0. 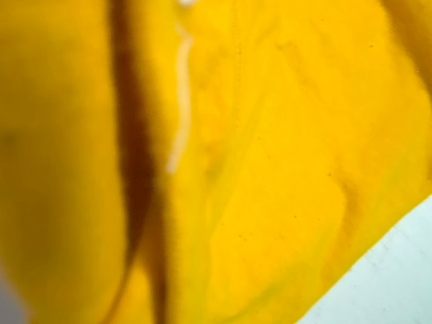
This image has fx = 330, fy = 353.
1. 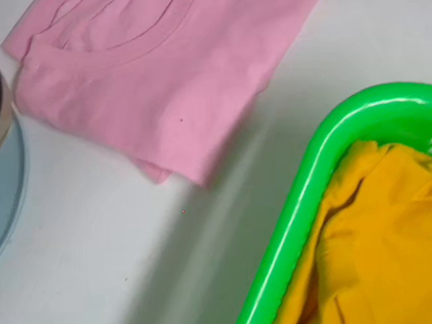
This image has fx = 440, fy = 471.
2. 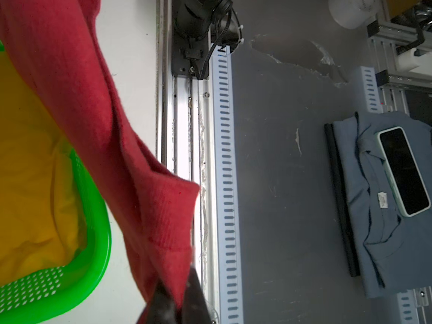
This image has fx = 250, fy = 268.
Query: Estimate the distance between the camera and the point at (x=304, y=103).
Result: 55 cm
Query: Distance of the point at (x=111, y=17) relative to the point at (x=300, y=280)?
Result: 55 cm
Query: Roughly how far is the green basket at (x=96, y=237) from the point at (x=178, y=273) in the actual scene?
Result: 25 cm
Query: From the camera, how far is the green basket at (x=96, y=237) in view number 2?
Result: 29 cm
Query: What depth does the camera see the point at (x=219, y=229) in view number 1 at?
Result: 36 cm
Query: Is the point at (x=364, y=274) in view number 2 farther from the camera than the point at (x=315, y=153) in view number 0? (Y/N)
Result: Y
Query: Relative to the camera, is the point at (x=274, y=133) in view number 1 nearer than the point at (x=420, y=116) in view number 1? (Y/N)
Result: N
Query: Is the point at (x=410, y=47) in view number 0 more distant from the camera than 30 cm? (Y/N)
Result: N
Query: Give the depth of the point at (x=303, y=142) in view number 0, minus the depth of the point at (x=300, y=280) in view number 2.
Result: -34 cm
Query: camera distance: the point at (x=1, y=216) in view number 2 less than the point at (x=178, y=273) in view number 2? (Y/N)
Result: N
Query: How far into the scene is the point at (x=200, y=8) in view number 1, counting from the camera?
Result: 39 cm
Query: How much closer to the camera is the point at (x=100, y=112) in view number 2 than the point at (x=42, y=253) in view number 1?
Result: 28 cm
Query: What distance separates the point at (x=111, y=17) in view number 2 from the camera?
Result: 41 cm
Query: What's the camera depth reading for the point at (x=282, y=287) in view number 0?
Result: 15 cm
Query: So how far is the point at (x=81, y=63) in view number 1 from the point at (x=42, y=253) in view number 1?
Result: 15 cm
